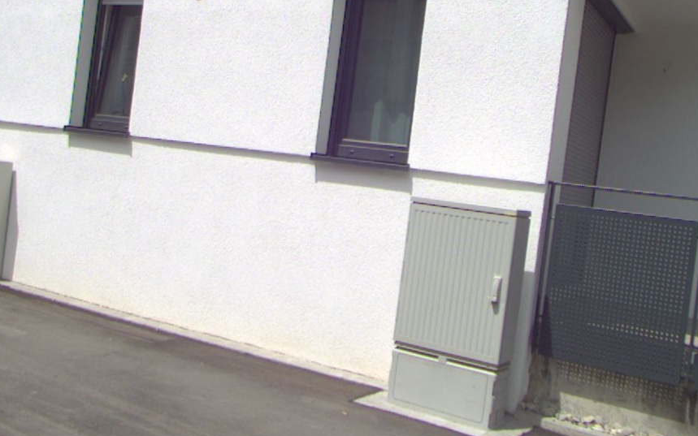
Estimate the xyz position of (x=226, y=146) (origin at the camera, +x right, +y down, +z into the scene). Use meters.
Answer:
(-1.07, -0.60, 6.85)

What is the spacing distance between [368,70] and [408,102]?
18.3 inches

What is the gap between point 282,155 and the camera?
6621 millimetres

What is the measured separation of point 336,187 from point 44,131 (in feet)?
11.4

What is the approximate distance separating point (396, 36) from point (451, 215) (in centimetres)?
190

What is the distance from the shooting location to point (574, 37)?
18.7ft

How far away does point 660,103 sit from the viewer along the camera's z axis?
761 centimetres

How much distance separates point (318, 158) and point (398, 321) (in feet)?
4.44

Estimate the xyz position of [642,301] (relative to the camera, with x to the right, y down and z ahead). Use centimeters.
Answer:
(188, 51, 528)

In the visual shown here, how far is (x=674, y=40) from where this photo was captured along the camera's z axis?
7.57 metres

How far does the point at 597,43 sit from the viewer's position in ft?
24.8

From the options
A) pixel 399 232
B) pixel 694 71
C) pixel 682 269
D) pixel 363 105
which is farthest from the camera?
pixel 694 71

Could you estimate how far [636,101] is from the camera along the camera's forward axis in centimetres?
772

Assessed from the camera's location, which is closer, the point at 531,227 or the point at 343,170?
the point at 531,227

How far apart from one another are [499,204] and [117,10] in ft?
14.7

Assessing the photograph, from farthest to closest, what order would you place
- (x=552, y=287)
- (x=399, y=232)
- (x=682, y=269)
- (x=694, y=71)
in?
1. (x=694, y=71)
2. (x=399, y=232)
3. (x=552, y=287)
4. (x=682, y=269)

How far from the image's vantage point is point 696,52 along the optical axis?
7.46 m

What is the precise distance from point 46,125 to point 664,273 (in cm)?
623

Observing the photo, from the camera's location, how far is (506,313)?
5.14m

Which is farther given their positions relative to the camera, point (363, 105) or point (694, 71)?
point (694, 71)

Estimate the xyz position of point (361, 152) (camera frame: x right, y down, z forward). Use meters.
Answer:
(0.09, -0.51, 6.45)

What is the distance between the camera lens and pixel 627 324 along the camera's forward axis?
17.5 feet

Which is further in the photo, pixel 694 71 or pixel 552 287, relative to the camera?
pixel 694 71
